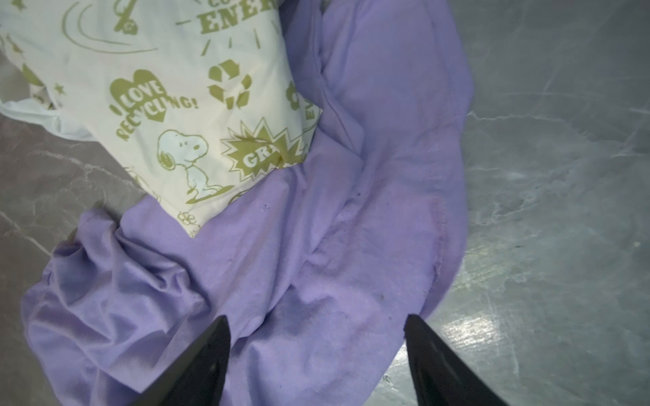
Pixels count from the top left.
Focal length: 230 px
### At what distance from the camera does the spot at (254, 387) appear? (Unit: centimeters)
18.4 cm

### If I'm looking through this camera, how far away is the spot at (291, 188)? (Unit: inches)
7.5 in

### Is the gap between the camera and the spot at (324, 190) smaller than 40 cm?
Yes

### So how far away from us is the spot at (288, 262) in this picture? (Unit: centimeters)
19.4 cm

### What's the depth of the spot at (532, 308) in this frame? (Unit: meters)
0.157 m

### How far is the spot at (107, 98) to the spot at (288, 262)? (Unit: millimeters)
166 mm

